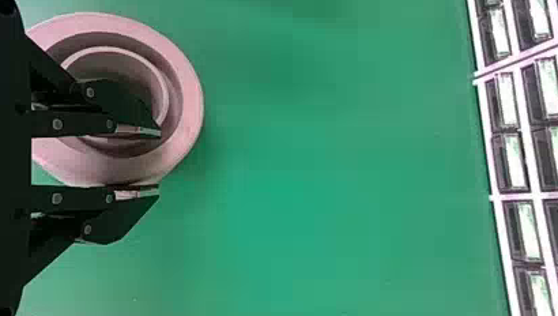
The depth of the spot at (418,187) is 33.2 cm.
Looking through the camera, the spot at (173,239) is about 21.1 cm away.
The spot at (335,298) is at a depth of 26.3 cm.
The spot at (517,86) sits 36.3 cm from the camera.
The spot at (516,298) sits 35.0 cm from the camera.
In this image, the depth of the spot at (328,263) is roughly 26.5 cm.
